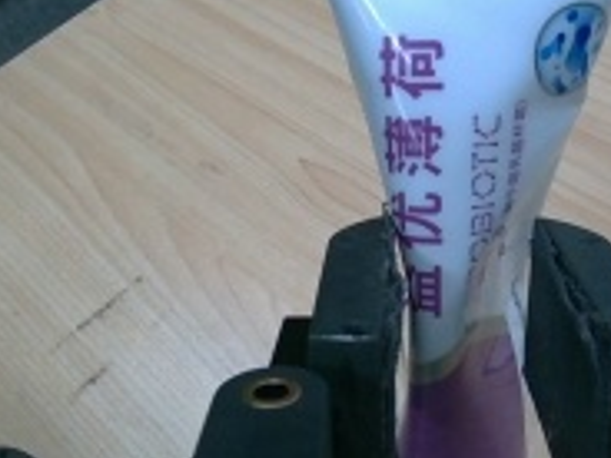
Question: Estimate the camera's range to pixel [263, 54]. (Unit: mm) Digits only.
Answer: 347

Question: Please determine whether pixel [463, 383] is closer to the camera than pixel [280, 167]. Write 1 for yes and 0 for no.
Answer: 1

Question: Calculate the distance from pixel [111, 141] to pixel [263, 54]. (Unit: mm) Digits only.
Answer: 80

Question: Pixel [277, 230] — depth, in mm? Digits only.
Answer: 286

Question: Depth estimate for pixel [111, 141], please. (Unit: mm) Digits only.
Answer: 328

